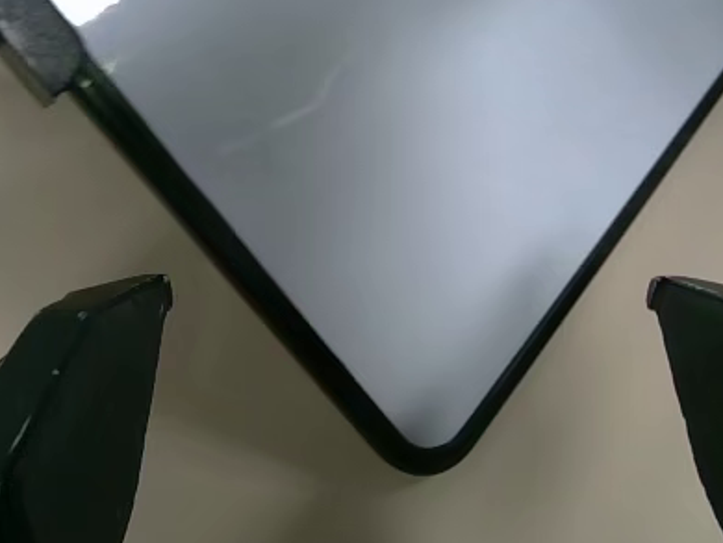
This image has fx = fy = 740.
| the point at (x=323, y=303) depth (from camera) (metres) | 0.108 |
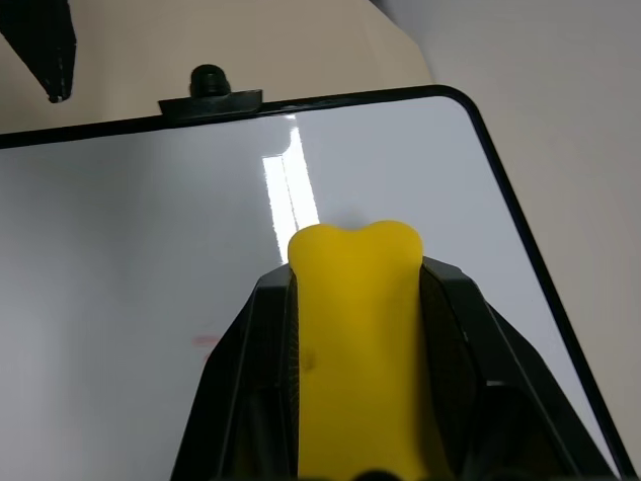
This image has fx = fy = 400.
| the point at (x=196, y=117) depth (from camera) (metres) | 0.125 |
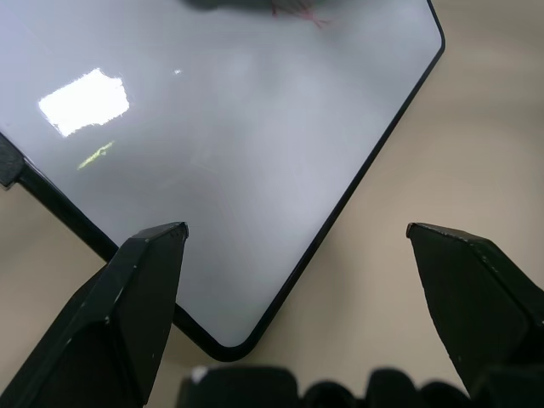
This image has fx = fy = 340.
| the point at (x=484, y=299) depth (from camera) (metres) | 0.069 |
